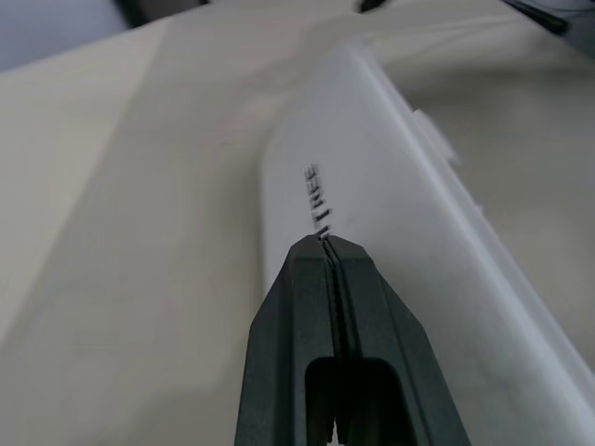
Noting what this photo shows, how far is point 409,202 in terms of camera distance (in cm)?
10.3

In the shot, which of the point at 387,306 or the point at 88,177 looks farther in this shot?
the point at 88,177

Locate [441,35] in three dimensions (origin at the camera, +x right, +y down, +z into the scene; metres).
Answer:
(0.130, -0.169, 0.323)

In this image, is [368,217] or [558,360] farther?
[368,217]

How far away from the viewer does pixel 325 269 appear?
73 millimetres

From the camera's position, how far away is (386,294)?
71 mm

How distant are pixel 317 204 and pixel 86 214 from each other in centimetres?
22.2

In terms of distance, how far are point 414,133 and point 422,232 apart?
0.033 meters

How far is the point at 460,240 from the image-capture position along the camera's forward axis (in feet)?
0.292

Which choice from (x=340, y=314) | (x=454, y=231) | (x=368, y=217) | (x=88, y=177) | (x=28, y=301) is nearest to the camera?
(x=340, y=314)

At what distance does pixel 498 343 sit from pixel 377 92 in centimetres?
9.1

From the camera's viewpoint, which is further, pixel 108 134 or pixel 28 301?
pixel 108 134

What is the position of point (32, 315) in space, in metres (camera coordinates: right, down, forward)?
(-0.160, 0.055, 0.221)

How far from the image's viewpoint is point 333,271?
75mm

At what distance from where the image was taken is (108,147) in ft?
1.138

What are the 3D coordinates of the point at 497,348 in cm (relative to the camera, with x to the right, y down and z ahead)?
(4.3, 2.6, 7.7)

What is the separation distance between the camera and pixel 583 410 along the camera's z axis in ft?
0.220

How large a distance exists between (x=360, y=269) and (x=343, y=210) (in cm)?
5.3

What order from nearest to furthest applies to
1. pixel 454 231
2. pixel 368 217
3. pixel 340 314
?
pixel 340 314 < pixel 454 231 < pixel 368 217

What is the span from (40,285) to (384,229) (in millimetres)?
236

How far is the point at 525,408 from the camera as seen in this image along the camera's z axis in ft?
0.235

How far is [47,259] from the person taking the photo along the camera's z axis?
0.255 metres
